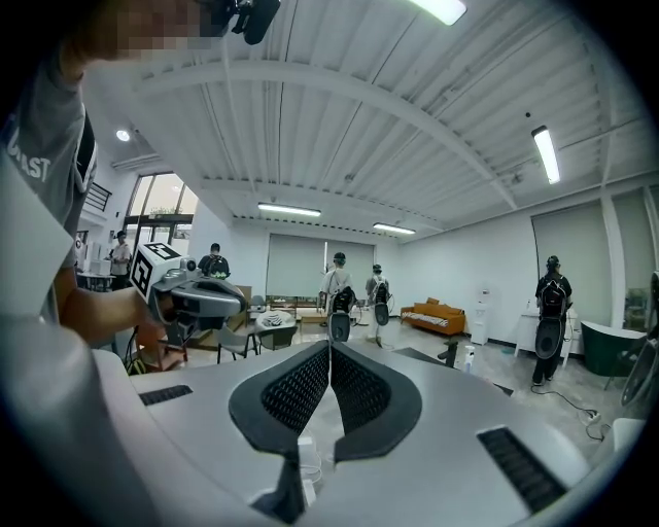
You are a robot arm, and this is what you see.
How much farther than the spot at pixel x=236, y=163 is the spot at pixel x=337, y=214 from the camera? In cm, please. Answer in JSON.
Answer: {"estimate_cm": 199}
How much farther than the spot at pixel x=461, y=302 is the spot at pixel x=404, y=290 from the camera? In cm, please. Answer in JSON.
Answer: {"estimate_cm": 208}
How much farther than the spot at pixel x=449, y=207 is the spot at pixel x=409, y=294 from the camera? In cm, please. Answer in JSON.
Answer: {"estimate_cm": 224}
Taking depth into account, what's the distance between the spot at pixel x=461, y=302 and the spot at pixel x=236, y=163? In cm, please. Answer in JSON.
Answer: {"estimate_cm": 553}
